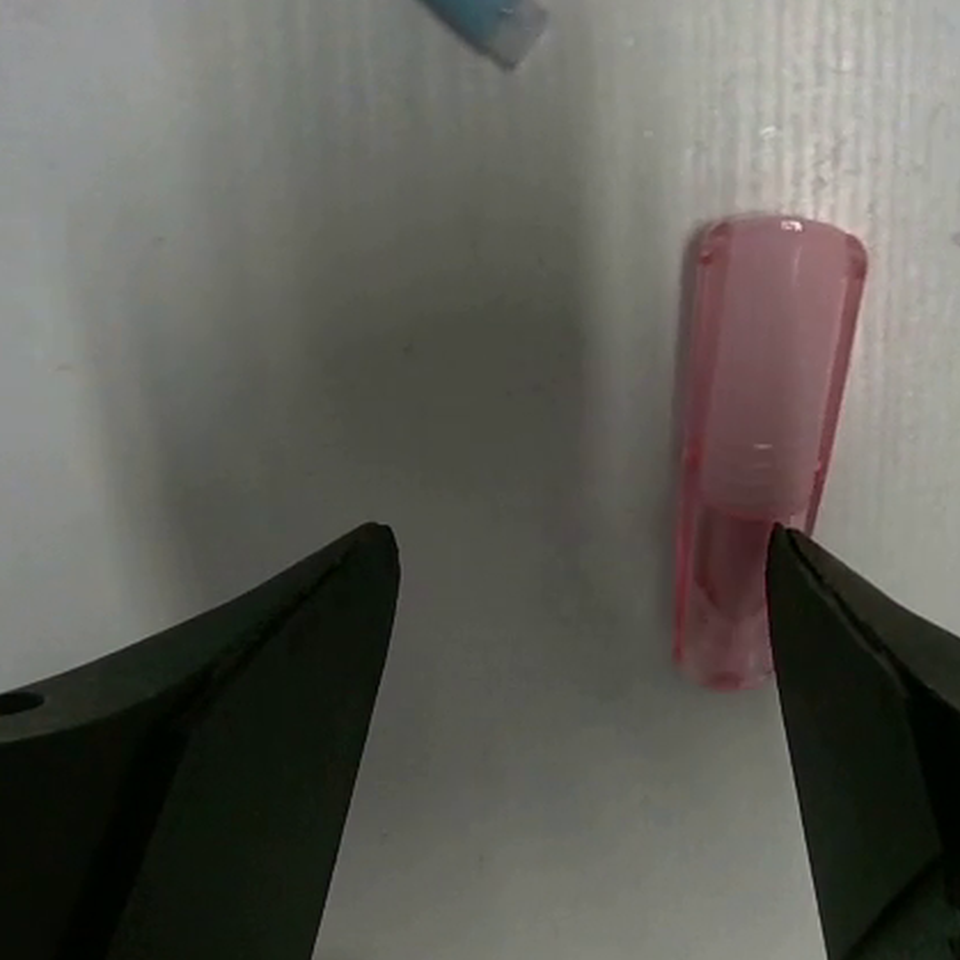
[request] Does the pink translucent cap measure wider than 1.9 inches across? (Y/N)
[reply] N
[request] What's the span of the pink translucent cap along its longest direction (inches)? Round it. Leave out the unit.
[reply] 3
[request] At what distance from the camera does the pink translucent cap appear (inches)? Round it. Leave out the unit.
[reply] 6
